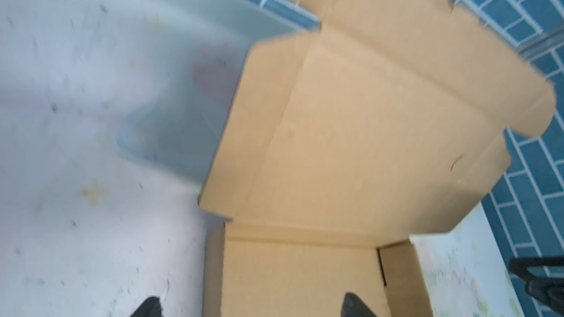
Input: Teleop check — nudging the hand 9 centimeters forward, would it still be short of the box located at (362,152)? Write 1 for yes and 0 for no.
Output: 1
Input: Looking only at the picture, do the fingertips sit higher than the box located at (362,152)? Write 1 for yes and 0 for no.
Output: 0
